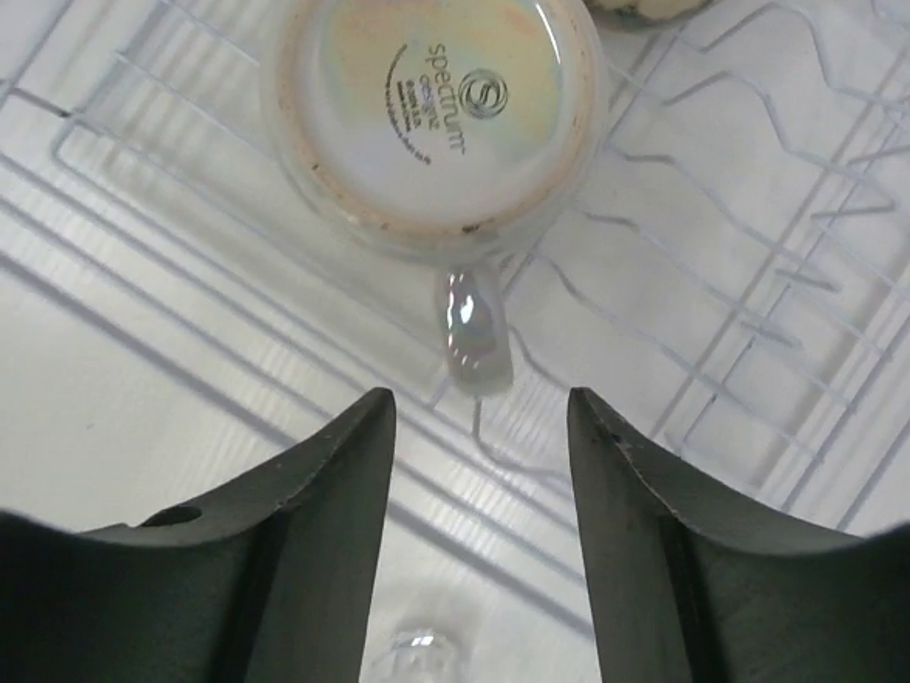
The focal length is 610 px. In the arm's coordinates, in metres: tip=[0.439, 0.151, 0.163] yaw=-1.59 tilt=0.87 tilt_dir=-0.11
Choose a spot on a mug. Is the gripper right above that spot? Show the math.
Mug: pixel (435, 78)
Going straight down, the gripper lands at: (472, 387)
Error right in the image ≈ -0.011 m
Error up in the image ≈ 0.076 m
Image right, in the arm's axes = (cos(yaw), sin(yaw)) = (cos(-1.59), sin(-1.59)) = (-0.019, -1.000)
Image up, in the arm's axes = (-sin(yaw), cos(yaw)) = (1.000, -0.019)
Move = error right * image right + error up * image up = -0.011 * (-0.019, -1.000) + 0.076 * (1.000, -0.019) = (0.076, 0.010) m
Target = tip + move = (0.439, 0.151) + (0.076, 0.010) = (0.515, 0.161) m
Distance to move = sqrt(0.076^2 + 0.010^2) = 0.077 m
Lined up (within 0.02 m)? 0.077 >= 0.02, so no
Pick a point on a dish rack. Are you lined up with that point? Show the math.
Dish rack: pixel (765, 273)
Going straight down, the gripper lands at: (472, 387)
Error right in the image ≈ 0.155 m
Error up in the image ≈ 0.042 m
Image right, in the arm's axes = (cos(yaw), sin(yaw)) = (cos(-1.59), sin(-1.59)) = (-0.019, -1.000)
Image up, in the arm's axes = (-sin(yaw), cos(yaw)) = (1.000, -0.019)
Move = error right * image right + error up * image up = 0.155 * (-0.019, -1.000) + 0.042 * (1.000, -0.019) = (0.039, -0.156) m
Target = tip + move = (0.439, 0.151) + (0.039, -0.156) = (0.478, -0.005) m
Distance to move = sqrt(0.039^2 + (-0.156)^2) = 0.161 m
Lined up (within 0.02 m)? 0.161 >= 0.02, so no
